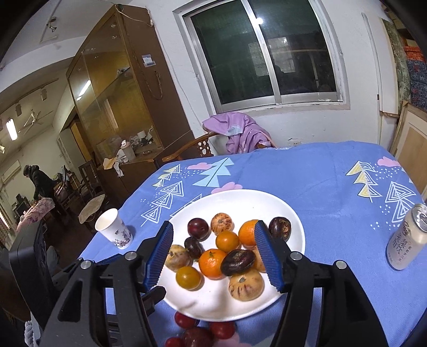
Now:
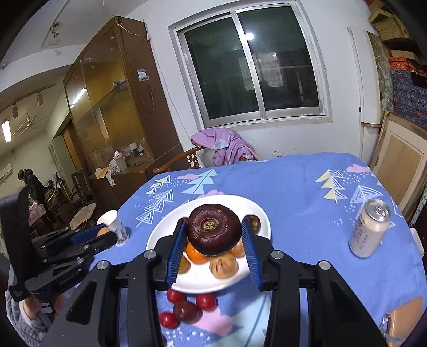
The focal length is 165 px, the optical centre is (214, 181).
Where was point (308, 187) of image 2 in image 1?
[340, 181]
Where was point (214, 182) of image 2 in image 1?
[231, 173]
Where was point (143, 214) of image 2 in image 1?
[149, 210]
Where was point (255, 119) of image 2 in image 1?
[270, 105]
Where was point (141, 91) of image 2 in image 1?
[147, 77]
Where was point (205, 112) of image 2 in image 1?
[217, 98]
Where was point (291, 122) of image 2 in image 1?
[308, 107]
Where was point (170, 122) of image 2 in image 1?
[180, 109]
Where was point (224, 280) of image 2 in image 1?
[246, 303]
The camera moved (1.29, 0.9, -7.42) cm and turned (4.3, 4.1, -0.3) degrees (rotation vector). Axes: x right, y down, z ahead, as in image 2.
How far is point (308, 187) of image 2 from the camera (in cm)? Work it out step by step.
Match in image 1: (340, 181)
Lens distortion: too large to triangulate
Depth by eye ≈ 38.8 cm
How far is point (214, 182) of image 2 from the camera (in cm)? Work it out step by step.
Match in image 1: (231, 173)
Lens distortion: small
Corrected for the turn = (231, 173) rotated by (-4.3, -4.1, 0.3) degrees = (219, 185)
Disparity in x = 219 - 214 = 5 px, too small to triangulate
Depth by eye ≈ 53.2 cm
